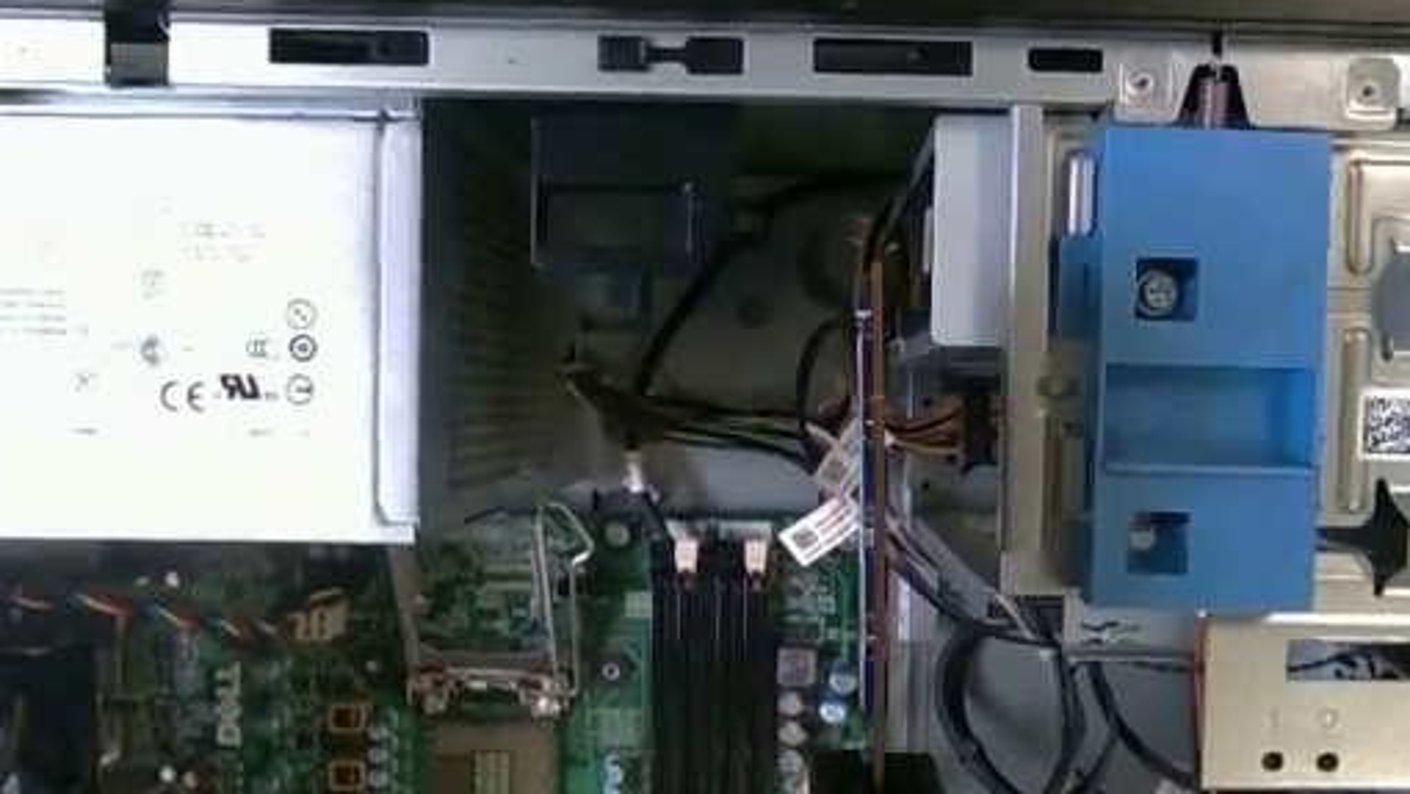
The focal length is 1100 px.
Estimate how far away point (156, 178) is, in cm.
19.5
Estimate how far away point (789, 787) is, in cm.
33.8
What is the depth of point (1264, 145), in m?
0.183
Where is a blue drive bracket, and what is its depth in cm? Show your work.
Pixel: (1192, 286)
Opposite edges: (1178, 610), (1198, 130)
Size in the image = √((1198 − 1178)² + (610 − 130)²) = 480 px
Actual size ≈ 8.1 cm
Depth = focal length × actual size / size in the image = 1100 × 8.1 / 480 = 18.6 cm
